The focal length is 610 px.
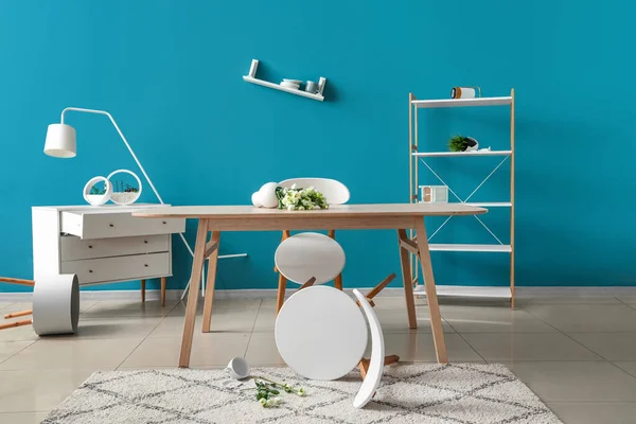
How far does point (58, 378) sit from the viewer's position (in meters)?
2.26

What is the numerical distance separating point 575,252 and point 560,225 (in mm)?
205

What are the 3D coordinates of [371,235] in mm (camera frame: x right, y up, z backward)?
(353, -157, -4004)

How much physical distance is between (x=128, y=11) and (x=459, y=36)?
2.14 meters

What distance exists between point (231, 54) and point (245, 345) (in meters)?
2.03

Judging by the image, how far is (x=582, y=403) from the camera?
76.4 inches

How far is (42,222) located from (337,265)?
5.68 ft

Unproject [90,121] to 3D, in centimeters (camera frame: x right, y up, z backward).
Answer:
(-146, 58, -391)

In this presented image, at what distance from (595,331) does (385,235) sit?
144 centimetres

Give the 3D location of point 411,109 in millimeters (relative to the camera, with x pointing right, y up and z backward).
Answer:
(616, 672, -3990)

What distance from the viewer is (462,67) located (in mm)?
3947

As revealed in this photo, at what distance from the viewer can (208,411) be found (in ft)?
6.15

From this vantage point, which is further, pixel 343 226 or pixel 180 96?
pixel 180 96

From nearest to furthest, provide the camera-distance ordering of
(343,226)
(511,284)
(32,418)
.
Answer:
(32,418), (343,226), (511,284)

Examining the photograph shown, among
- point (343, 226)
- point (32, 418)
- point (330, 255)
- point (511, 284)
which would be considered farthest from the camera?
point (511, 284)

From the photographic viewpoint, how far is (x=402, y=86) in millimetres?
3967

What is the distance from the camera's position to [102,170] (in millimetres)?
3928

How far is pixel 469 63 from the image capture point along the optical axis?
3.94 m

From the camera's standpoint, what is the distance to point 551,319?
326 cm

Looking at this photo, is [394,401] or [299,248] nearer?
[394,401]

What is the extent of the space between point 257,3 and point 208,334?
218cm

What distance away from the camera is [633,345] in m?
2.71

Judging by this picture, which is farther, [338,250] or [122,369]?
[338,250]
